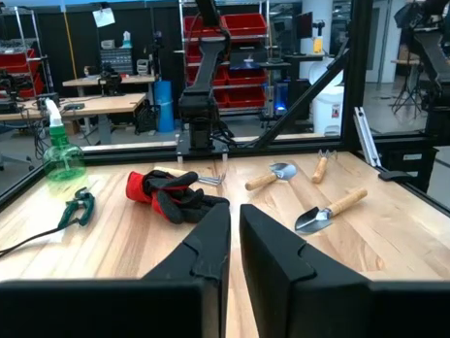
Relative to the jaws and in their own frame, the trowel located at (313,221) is fourteen centimetres right, eighteen centimetres down and thirty centimetres forward.
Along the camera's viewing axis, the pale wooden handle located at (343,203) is forty-eight centimetres out.
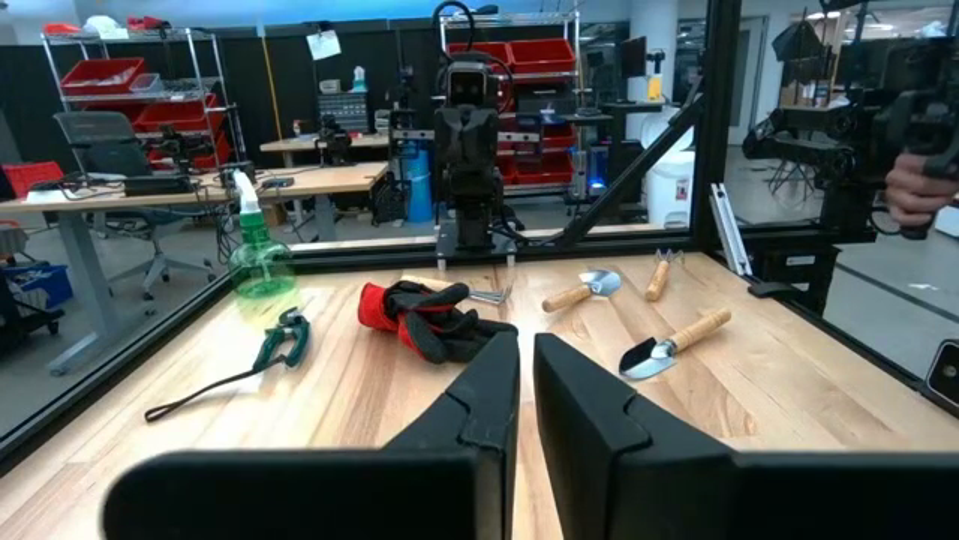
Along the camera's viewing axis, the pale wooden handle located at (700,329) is forty-nine centimetres out.
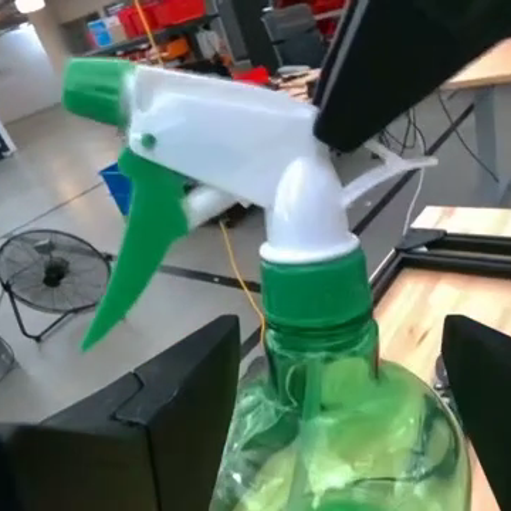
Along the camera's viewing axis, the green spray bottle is twelve centimetres out.
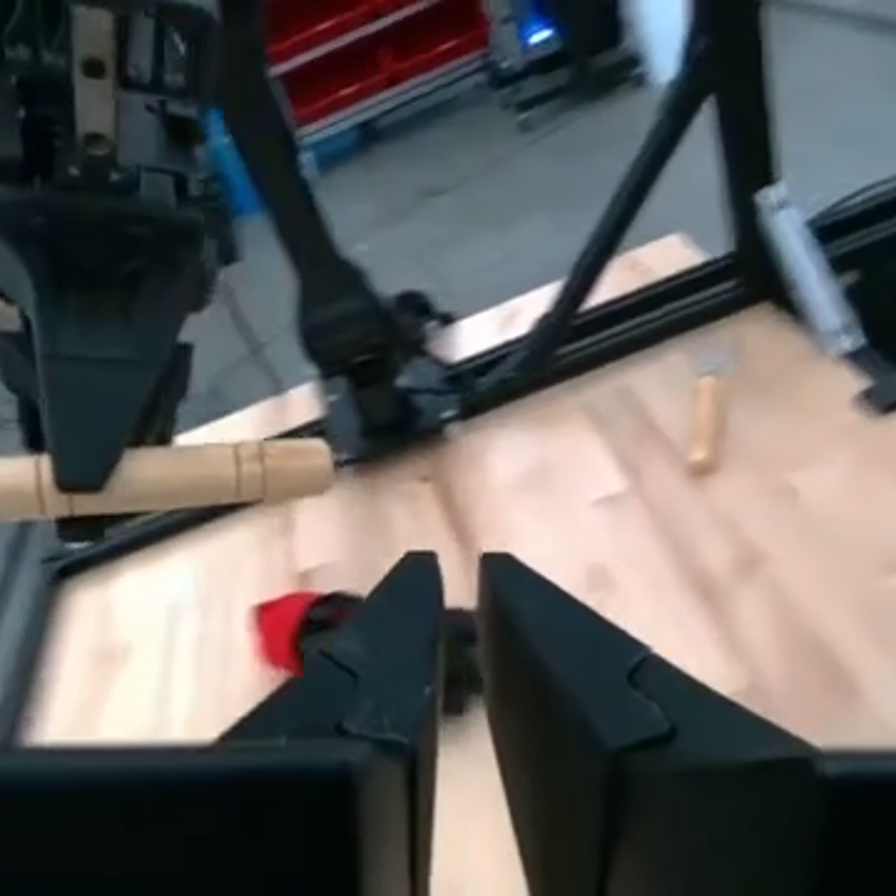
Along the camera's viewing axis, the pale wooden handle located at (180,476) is twenty centimetres out.
